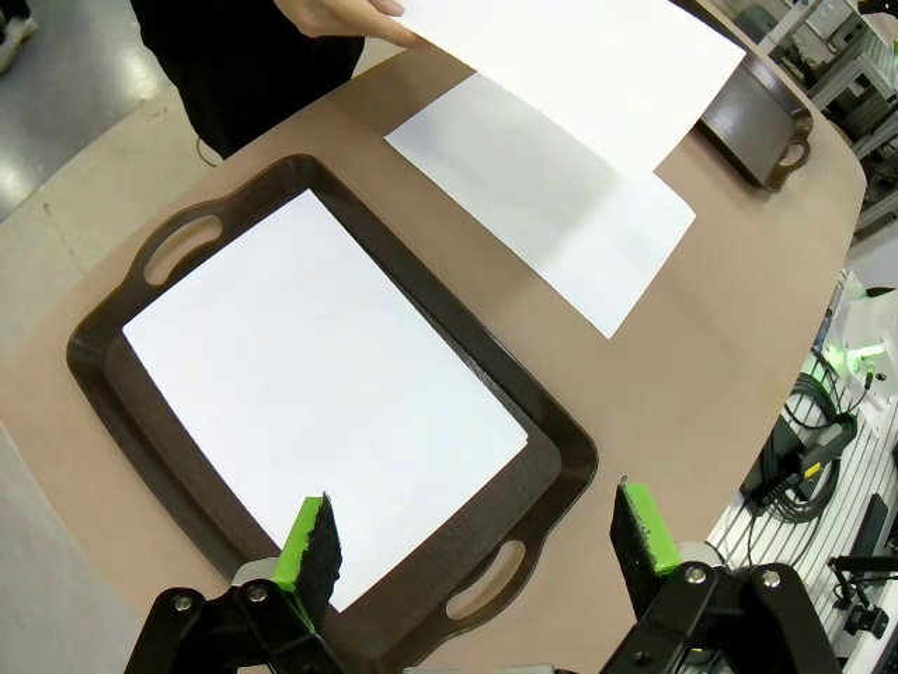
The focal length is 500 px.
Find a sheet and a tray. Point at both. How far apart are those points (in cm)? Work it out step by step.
Sheet: pixel (310, 382), depth ≈ 40.1 cm
Tray: pixel (397, 624), depth ≈ 37.3 cm
Difference across the image ≈ 21.0 cm
Depth difference = 40.1 - 37.3 = 2.8 cm
Distance = √(difference across the image² + depth difference²) = √(21.0² + 2.8²) = 21.2 cm
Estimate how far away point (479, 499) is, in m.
0.410
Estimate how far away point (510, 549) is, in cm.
40.2
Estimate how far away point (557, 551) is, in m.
0.418
